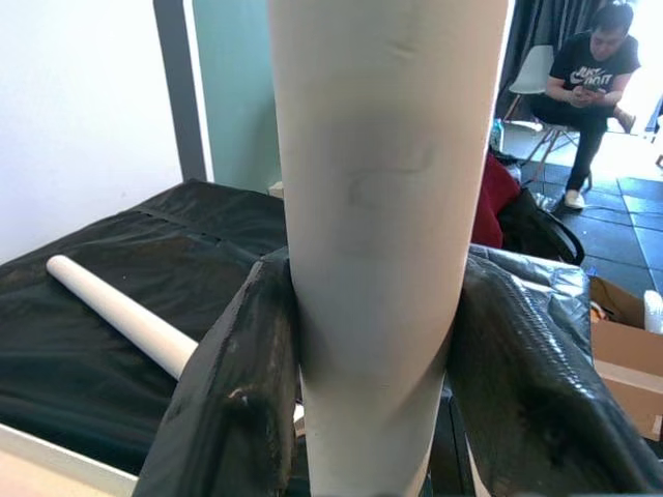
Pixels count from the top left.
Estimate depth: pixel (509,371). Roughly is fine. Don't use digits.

sixty-two millimetres

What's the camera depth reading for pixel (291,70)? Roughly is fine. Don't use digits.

sixty-two millimetres

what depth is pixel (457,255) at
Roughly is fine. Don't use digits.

seventy millimetres

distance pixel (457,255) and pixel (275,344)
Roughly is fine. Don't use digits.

thirty-three millimetres

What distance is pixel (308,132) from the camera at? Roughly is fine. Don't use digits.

sixty-three millimetres

